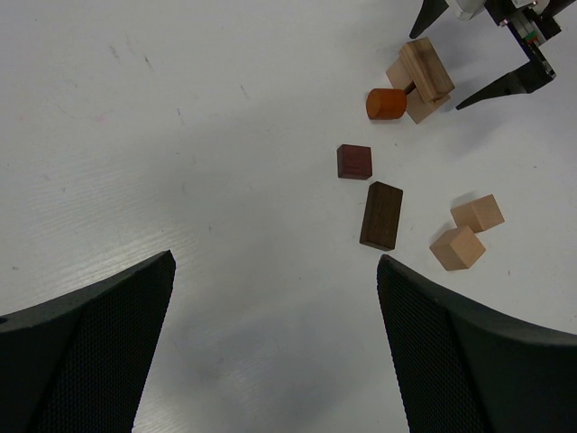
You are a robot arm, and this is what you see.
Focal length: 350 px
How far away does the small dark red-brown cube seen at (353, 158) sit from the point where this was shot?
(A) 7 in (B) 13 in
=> B
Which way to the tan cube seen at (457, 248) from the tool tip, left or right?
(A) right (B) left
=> A
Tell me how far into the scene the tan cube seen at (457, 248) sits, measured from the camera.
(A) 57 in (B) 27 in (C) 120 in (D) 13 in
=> D
